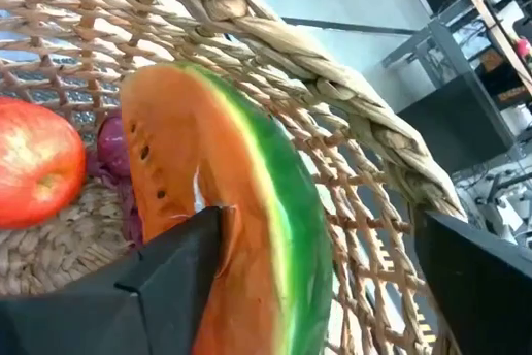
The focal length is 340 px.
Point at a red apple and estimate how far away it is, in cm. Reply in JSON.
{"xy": [19, 161], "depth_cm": 17.6}
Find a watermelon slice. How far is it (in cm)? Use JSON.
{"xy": [235, 206], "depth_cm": 9.9}
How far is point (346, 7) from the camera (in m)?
3.115
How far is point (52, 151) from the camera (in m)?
0.189
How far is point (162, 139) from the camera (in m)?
0.124
